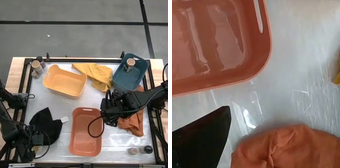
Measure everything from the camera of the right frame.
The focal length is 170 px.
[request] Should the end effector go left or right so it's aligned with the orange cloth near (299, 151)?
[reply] Hmm, right.
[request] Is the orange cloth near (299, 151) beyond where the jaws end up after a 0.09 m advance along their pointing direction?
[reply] yes
